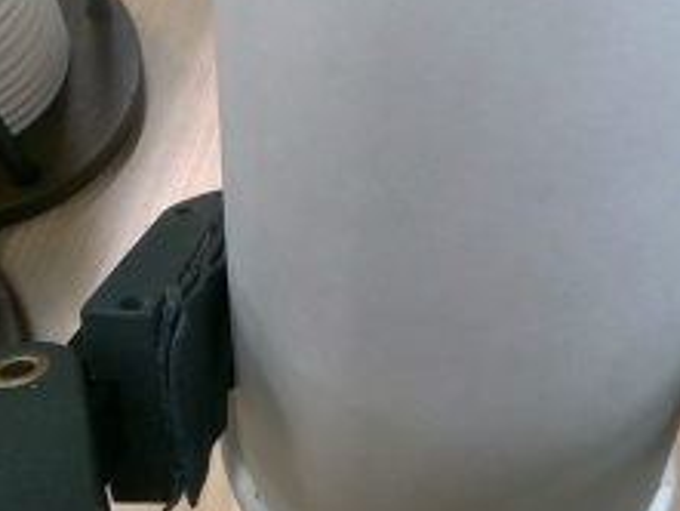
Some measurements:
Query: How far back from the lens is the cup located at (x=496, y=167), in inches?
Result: Approximately 2.1 in.
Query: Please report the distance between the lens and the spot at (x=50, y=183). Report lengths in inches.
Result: Approximately 8.0 in.
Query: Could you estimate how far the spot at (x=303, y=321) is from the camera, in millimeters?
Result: Approximately 68 mm.
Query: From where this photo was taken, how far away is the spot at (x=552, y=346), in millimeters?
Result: Approximately 61 mm.
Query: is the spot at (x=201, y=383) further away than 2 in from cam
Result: Yes.
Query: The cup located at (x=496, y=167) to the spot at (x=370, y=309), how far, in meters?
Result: Approximately 0.018 m.
